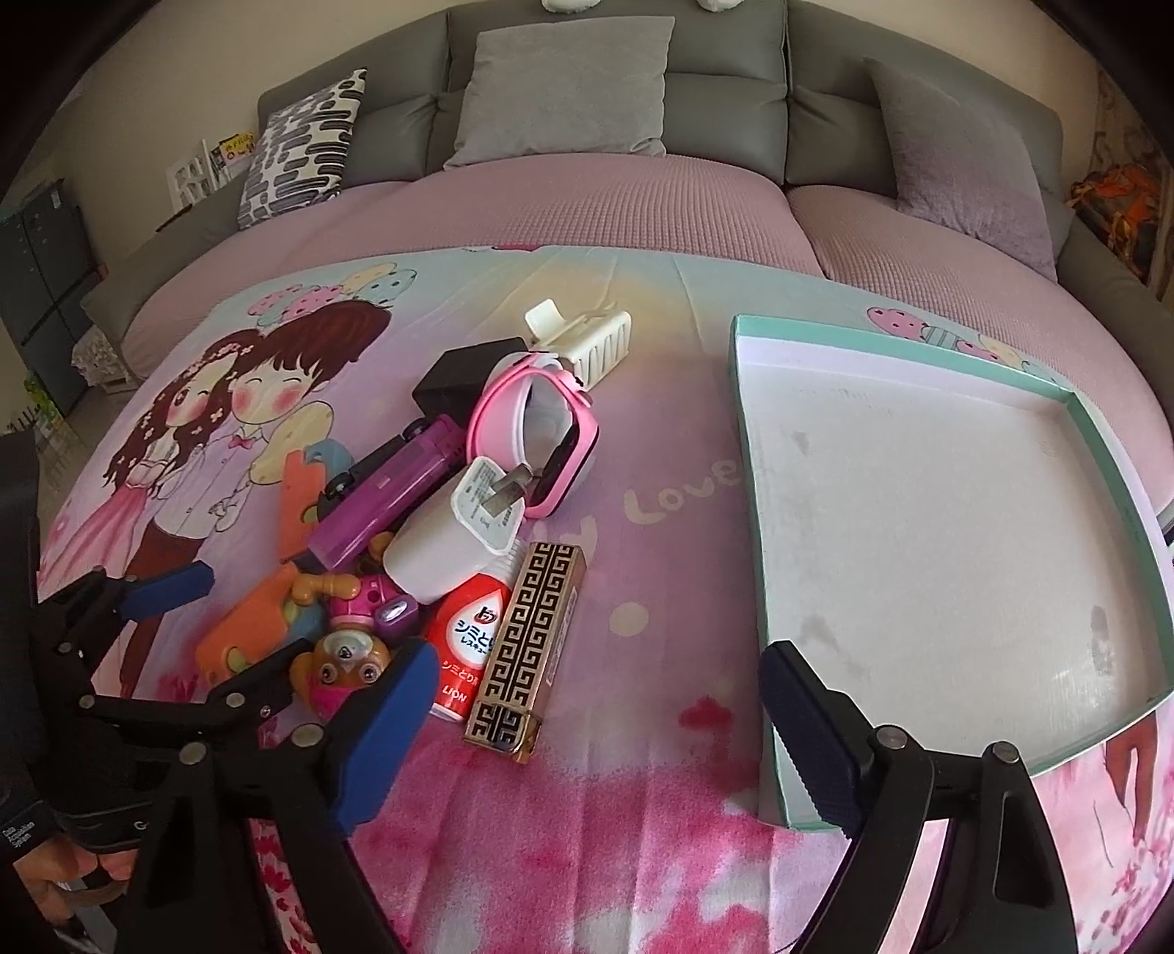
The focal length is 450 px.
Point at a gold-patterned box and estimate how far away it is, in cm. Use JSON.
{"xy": [525, 646], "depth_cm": 14.7}
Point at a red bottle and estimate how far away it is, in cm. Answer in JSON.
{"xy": [470, 639], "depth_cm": 14.6}
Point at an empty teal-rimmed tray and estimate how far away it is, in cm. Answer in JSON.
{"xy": [756, 514], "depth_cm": 15.0}
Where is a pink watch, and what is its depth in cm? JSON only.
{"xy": [544, 434], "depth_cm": 21.2}
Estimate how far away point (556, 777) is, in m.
0.130
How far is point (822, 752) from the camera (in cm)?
7.3
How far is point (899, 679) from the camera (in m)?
0.136
